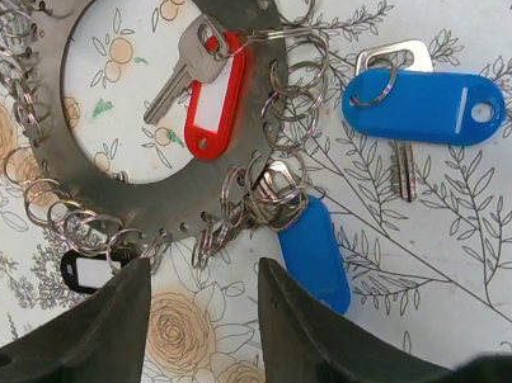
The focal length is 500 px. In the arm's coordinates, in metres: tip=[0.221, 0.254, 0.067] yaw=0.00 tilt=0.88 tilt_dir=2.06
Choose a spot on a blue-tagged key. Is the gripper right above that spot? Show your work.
Blue-tagged key: at (398, 104)
Where the gripper would land: (273, 238)
Error right in the image ≈ 0.046 m
Error up in the image ≈ 0.049 m
Image right, in the arm's axes = (cos(yaw), sin(yaw)) = (cos(0.00), sin(0.00)) = (1.000, 0.000)
Image up, in the arm's axes = (-sin(yaw), cos(yaw)) = (0.000, 1.000)
Move = error right × image right + error up × image up = 0.046 × (1.000, 0.000) + 0.049 × (0.000, 1.000) = (0.046, 0.049) m
Target = tip + move = (0.221, 0.254) + (0.046, 0.049) = (0.267, 0.303) m
Length of the move = √(0.046² + 0.049²) = 0.067 m
Lined up (within 0.02 m)? 0.067 ≥ 0.02, so no
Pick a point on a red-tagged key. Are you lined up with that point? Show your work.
Red-tagged key: at (214, 103)
Where the gripper would land: (273, 238)
Error right in the image ≈ -0.021 m
Error up in the image ≈ 0.052 m
Image right, in the arm's axes = (cos(yaw), sin(yaw)) = (cos(0.00), sin(0.00)) = (1.000, 0.000)
Image up, in the arm's axes = (-sin(yaw), cos(yaw)) = (0.000, 1.000)
Move = error right × image right + error up × image up = -0.021 × (1.000, 0.000) + 0.052 × (0.000, 1.000) = (-0.021, 0.052) m
Target = tip + move = (0.221, 0.254) + (-0.021, 0.052) = (0.200, 0.306) m
Length of the move = √((-0.021)² + 0.052²) = 0.056 m
Lined up (within 0.02 m)? 0.056 ≥ 0.02, so no
